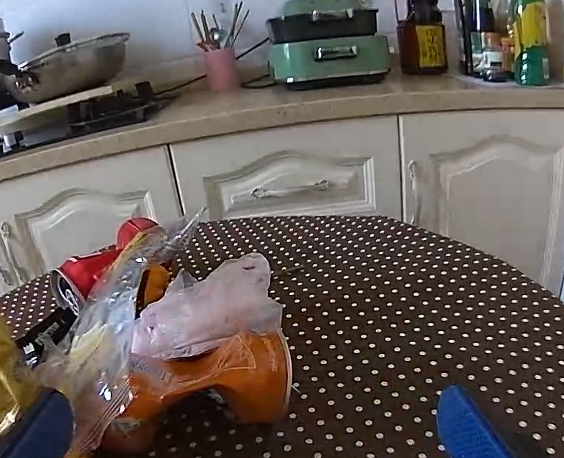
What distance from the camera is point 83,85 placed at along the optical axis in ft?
2.909

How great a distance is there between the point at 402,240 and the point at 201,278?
0.183 m

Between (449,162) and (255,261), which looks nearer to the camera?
(255,261)

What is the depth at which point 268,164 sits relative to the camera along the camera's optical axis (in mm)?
760

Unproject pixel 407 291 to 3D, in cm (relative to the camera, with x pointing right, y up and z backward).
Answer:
(9.4, -4.6, -32.6)

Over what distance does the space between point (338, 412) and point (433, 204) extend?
0.634 meters

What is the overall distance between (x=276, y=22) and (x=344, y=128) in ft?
0.897

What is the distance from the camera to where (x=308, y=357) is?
275mm

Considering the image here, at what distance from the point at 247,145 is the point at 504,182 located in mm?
482

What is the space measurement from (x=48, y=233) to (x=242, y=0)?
78.7cm

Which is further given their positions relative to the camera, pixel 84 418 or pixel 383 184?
pixel 383 184

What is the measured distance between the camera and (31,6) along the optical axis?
42.51 inches

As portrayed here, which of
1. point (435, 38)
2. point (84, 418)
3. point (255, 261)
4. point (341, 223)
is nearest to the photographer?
point (84, 418)

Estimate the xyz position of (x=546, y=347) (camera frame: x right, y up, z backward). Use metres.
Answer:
(0.170, -0.072, -0.245)

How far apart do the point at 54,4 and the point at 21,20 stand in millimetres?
121

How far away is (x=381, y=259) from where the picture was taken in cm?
37.6

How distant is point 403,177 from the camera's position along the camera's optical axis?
77.5cm

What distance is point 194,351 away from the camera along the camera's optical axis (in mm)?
247

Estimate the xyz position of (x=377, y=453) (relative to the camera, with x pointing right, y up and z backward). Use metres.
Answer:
(0.048, -0.109, -0.199)

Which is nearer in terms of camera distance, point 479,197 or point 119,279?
point 119,279

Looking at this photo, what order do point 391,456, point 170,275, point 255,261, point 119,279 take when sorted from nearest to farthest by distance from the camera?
point 391,456 < point 119,279 < point 255,261 < point 170,275

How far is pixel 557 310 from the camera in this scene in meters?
0.277

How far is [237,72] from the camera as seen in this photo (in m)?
1.086
